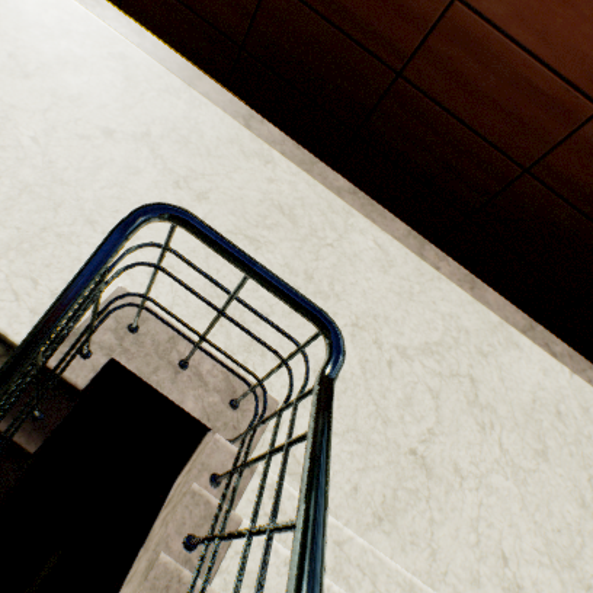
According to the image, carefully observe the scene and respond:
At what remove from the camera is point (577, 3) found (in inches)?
93.9

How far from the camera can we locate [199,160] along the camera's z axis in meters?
3.02

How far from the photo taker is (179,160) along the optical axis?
294 centimetres

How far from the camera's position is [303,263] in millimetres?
3003

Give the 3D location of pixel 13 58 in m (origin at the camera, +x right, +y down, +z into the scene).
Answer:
(-1.77, -1.49, 2.73)

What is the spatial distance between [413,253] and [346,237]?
58 cm

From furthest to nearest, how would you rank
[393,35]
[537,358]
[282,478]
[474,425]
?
1. [537,358]
2. [474,425]
3. [393,35]
4. [282,478]

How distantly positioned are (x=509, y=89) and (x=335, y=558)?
2.65 m

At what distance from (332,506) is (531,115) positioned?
2449 mm

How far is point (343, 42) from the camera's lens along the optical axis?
115 inches

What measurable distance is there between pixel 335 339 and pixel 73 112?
2297mm

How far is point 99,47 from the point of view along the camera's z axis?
10.2 feet

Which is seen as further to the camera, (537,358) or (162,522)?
(537,358)

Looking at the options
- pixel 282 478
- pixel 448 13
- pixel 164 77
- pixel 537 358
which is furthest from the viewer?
pixel 537 358

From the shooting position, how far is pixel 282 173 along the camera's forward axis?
3324 mm

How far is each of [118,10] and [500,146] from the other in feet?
9.56

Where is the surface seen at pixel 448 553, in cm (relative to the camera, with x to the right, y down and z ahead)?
(77, 132, 251)

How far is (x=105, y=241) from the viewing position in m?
1.39

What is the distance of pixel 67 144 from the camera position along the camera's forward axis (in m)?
2.61

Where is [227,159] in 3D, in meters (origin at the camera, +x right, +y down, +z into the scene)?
(-0.49, -0.95, 3.15)

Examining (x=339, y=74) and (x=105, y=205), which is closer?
(x=105, y=205)

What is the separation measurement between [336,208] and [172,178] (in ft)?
3.96

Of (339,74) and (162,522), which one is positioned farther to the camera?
(339,74)
